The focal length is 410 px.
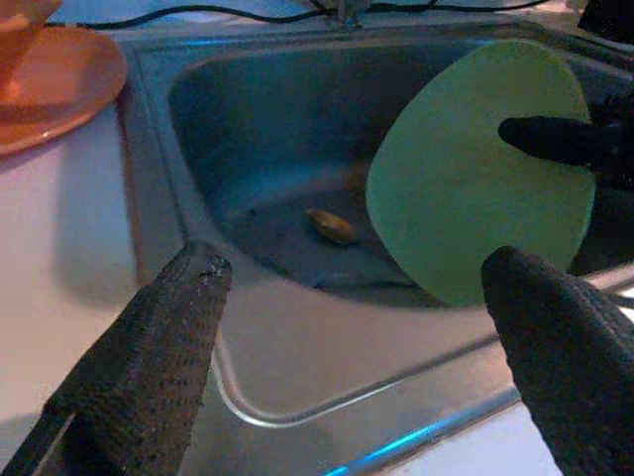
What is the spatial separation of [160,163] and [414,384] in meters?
0.192

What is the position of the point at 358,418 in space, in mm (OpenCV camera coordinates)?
(13, 59, 131)

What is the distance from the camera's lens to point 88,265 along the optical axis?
0.564ft

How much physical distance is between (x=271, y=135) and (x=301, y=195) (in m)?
0.083

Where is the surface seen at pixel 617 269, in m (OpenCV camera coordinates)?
(0.150, 0.015, 0.201)

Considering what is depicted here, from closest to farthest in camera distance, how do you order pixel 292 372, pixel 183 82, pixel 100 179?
pixel 292 372 < pixel 100 179 < pixel 183 82

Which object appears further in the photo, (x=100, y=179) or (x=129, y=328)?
(x=100, y=179)

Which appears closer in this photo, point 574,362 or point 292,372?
point 574,362

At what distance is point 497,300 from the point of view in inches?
3.74

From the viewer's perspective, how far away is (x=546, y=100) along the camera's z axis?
270mm

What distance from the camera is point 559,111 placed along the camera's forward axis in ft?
0.874

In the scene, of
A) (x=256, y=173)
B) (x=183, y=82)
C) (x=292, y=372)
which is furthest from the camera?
(x=256, y=173)

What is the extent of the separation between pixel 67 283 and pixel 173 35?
0.351 m

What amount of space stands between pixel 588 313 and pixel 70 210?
0.719ft

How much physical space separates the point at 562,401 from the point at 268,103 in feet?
1.376

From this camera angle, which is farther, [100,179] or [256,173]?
[256,173]

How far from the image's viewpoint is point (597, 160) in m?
0.236

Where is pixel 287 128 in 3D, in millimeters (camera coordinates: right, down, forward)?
(-37, -128, 466)

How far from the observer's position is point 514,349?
8.7 cm

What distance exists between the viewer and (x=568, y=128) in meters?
0.253

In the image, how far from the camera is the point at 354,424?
0.425 ft

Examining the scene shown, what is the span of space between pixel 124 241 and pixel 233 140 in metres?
0.262

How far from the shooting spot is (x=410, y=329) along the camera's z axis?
0.160m
